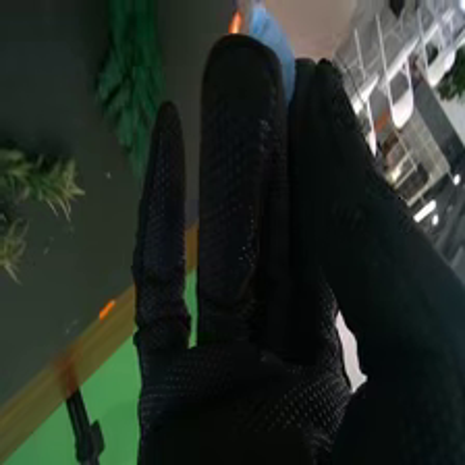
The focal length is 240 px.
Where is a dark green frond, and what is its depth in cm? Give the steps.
Location: (129, 77)
Edges: (98, 89), (160, 89)
Size in pixels = 160 − 98 = 62 px
Actual size ≈ 3.8 cm
Distance from the camera = focal length × actual size ÷ size in pixels = 240 × 3.8 ÷ 62 = 14.7 cm
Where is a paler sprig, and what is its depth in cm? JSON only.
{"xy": [34, 185], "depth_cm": 14.1}
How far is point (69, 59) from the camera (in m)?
0.13
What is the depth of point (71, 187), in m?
0.17
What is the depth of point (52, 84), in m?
0.13
